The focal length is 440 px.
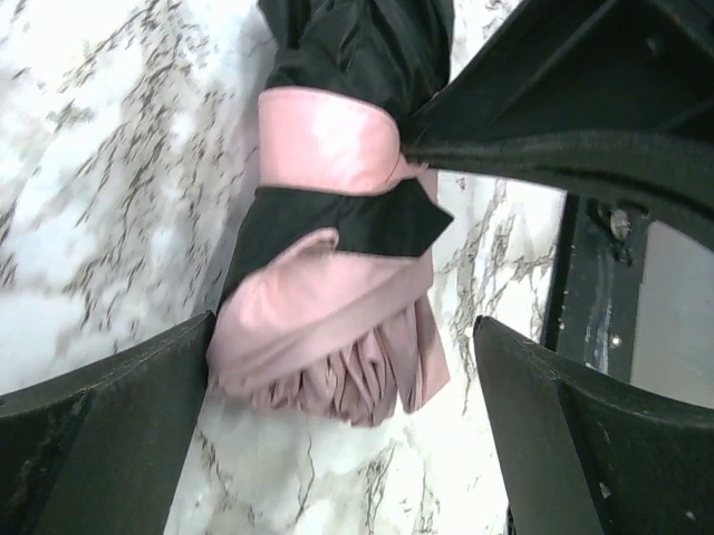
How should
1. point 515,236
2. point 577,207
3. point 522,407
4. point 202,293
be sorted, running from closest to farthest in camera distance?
point 522,407 → point 202,293 → point 515,236 → point 577,207

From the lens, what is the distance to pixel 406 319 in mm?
146

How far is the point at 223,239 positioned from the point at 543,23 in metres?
0.126

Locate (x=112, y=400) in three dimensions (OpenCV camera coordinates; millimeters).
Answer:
(-51, 27, 90)

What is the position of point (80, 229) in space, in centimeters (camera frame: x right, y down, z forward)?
(-8.4, -1.3, 13.0)

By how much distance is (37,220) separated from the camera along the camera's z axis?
12.3 cm

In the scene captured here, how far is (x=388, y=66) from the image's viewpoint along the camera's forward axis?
0.472ft

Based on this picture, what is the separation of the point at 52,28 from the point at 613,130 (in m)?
0.162

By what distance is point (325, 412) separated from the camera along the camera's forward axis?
13.7 centimetres

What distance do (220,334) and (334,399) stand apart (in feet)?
0.131

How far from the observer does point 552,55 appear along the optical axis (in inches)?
5.09

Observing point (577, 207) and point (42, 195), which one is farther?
point (577, 207)

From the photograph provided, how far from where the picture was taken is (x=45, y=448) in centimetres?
7.1

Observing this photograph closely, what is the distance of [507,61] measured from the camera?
13.9 cm

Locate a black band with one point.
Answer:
(335, 217)

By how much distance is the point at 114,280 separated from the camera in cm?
13.5

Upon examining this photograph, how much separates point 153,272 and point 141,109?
0.176 ft

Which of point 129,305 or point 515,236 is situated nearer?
point 129,305
